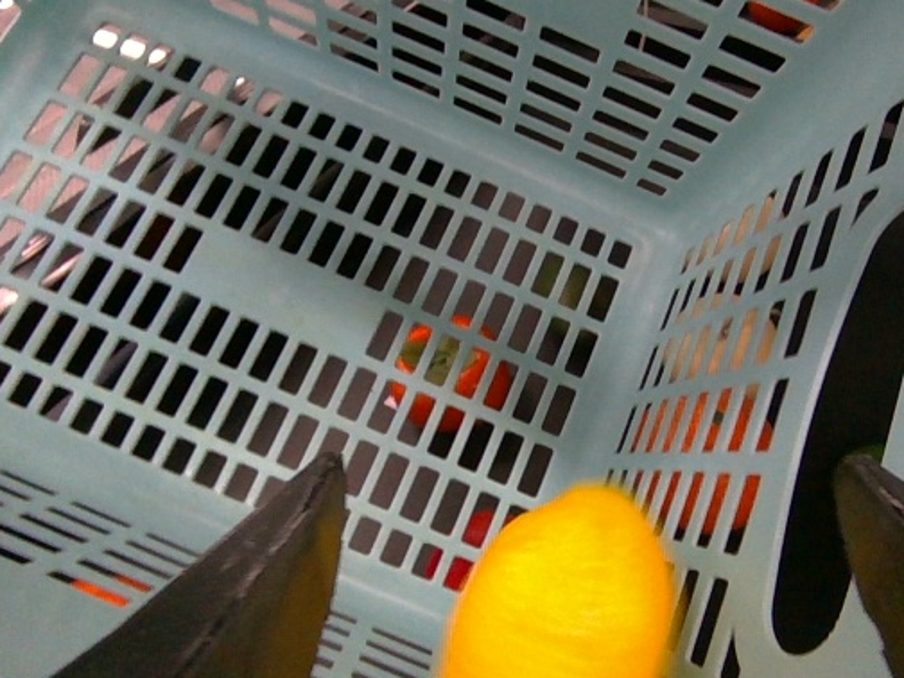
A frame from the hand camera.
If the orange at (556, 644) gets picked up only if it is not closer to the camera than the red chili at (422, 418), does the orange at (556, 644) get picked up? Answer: no
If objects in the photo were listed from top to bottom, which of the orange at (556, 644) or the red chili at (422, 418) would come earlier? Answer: the red chili
